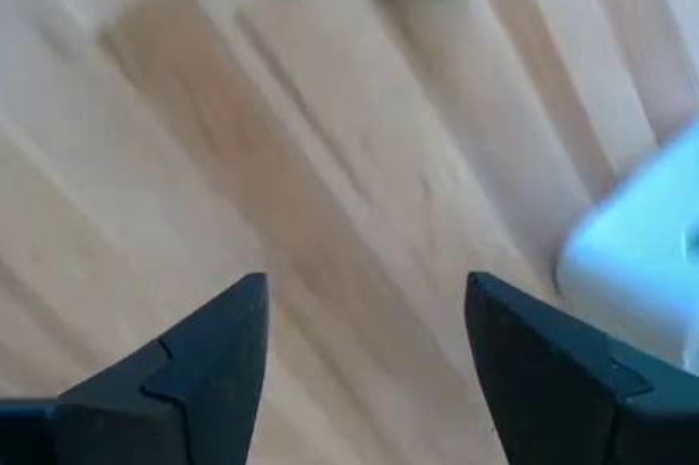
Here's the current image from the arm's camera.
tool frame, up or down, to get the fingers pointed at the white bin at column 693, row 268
down

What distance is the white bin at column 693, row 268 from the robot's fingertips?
approx 152 millimeters

